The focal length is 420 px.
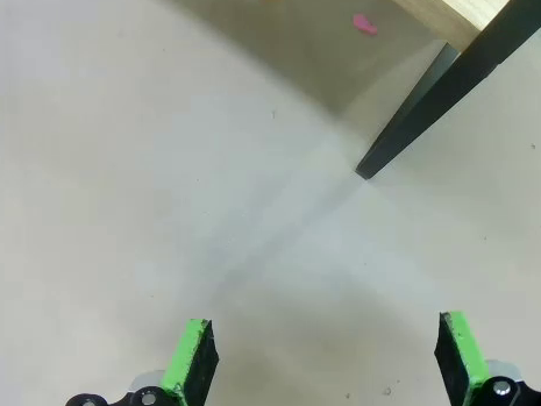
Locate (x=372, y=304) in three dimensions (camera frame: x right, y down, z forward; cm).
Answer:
(6.3, 6.4, 25.2)

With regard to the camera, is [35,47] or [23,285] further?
[35,47]

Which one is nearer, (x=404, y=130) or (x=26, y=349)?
(x=404, y=130)

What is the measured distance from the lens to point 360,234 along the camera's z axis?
0.846 feet

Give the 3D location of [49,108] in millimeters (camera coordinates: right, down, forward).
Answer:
(-156, -65, 261)

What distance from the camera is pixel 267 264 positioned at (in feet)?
0.83

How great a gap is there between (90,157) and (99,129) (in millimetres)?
20

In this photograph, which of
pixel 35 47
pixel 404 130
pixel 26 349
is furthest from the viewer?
pixel 35 47

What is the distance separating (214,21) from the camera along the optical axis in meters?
0.28

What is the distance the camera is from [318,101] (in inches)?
10.63

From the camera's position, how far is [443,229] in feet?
0.85

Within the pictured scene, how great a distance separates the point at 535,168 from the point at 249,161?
21.3 cm

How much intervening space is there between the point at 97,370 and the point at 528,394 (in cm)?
24.1

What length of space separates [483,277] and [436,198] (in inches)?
2.54

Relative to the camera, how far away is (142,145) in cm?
26.0

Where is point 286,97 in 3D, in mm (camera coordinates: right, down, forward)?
(10, -70, 270)

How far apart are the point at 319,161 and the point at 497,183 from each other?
131 mm

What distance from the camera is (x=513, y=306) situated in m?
0.26

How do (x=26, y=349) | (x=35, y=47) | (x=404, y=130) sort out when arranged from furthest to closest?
(x=35, y=47)
(x=26, y=349)
(x=404, y=130)

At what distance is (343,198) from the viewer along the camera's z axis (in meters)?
0.26

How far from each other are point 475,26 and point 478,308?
0.21 meters

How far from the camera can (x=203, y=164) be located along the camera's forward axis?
26.0 centimetres

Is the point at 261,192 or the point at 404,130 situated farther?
the point at 261,192
